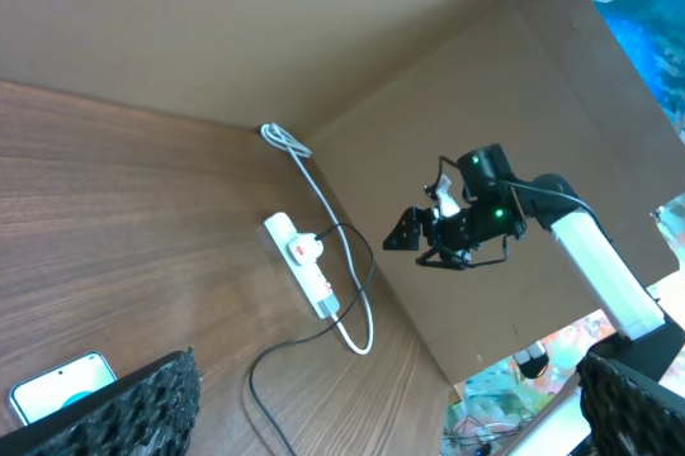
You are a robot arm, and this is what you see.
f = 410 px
To center on the phone, the arm must translate left.
The depth of the phone is 30.4 centimeters.
In my own camera frame, to point at the phone I have to go down.
